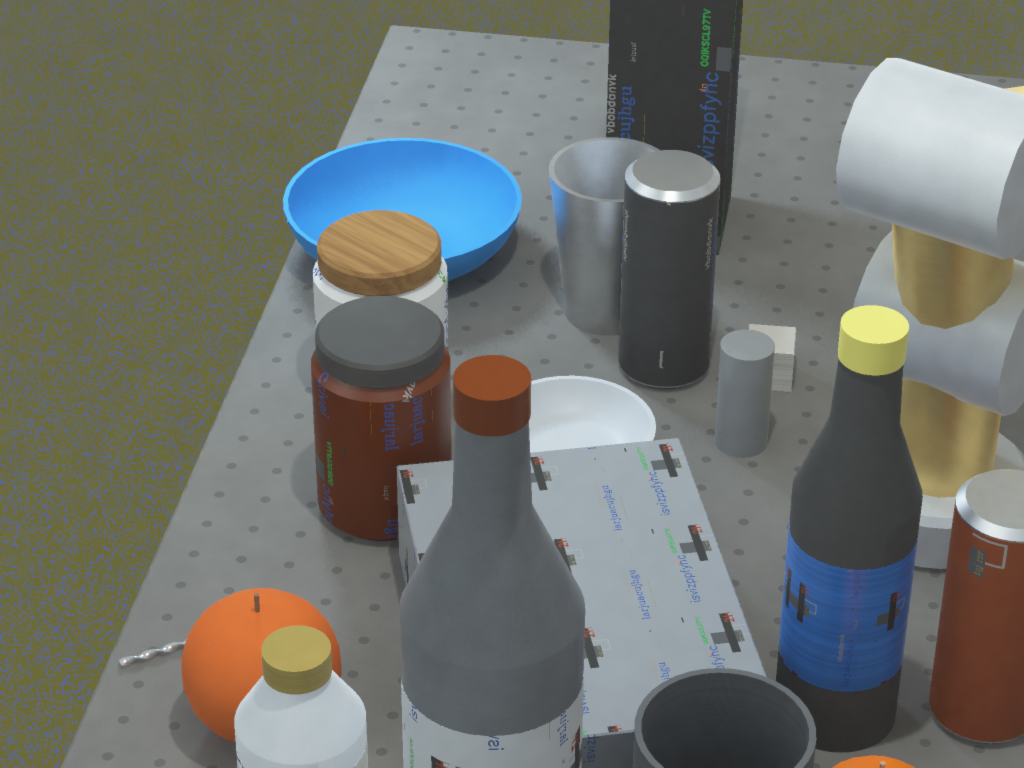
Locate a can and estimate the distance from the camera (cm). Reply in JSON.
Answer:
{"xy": [668, 268], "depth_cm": 143.9}

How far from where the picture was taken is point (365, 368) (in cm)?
131.0

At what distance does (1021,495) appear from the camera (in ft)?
3.926

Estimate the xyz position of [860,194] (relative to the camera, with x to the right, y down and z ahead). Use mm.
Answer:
(166, -90, 1231)

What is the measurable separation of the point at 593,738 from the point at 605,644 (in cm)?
6.2

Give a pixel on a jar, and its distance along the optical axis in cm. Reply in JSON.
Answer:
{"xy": [377, 408], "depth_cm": 132.0}

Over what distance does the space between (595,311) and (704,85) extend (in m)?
0.151

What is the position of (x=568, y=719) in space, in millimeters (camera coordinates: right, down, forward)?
(23, 138, 1059)

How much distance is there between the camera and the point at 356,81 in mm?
3519

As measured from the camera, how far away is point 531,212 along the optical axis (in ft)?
5.409

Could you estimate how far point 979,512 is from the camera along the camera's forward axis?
3.892ft

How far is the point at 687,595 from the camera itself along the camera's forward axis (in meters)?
1.251

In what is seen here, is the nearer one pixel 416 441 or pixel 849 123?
pixel 849 123

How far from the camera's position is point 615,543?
1.283 m

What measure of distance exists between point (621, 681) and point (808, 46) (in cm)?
250.7

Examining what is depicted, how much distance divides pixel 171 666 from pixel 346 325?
0.197 m

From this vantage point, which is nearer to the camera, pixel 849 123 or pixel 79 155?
pixel 849 123

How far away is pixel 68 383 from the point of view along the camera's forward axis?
294.5 centimetres

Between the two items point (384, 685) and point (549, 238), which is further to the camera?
point (549, 238)
